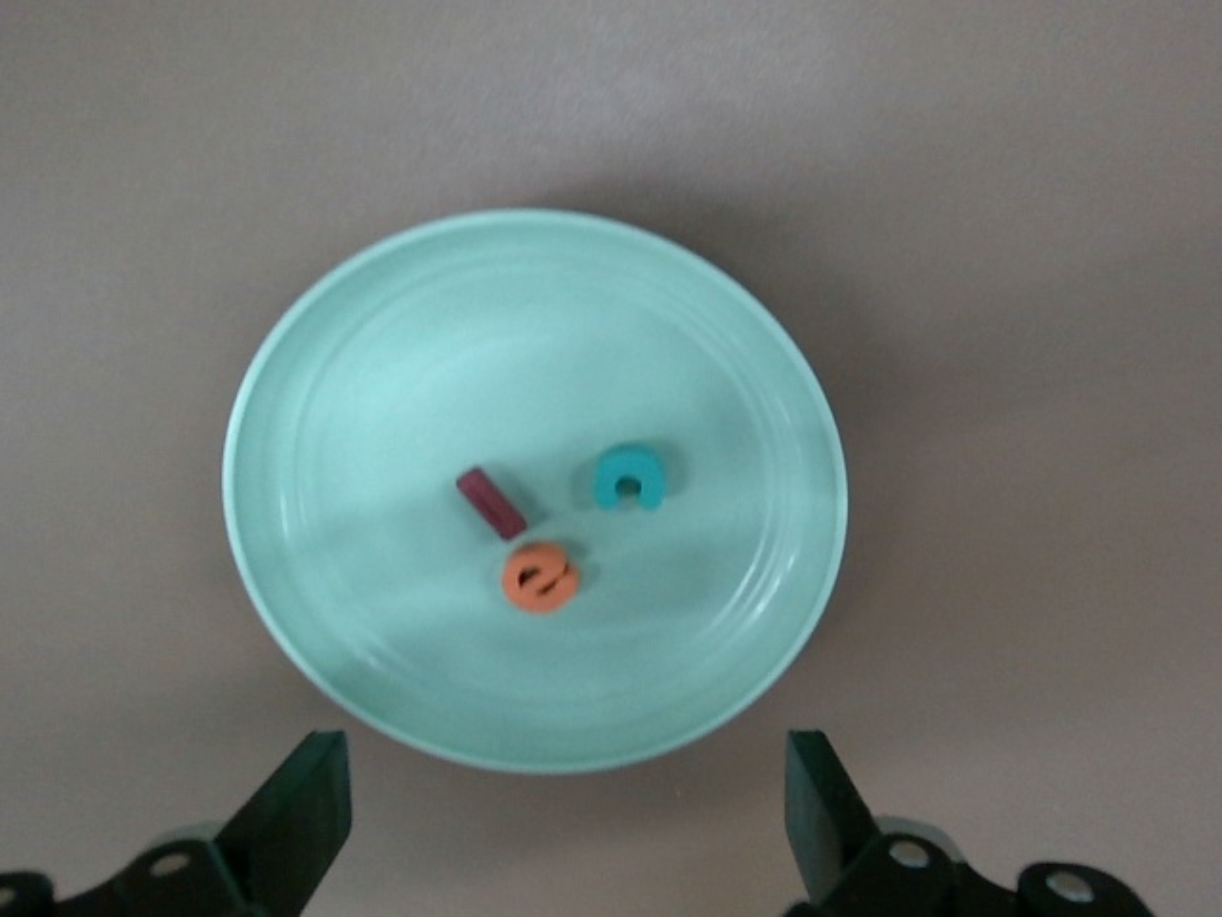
Please tell me the depth of the green plate as seen from the camera. [millimetres] A rough figure will do. Just the number.
=> 259
Before I pick it up, is the green plate wider than 80mm?
=> Yes.
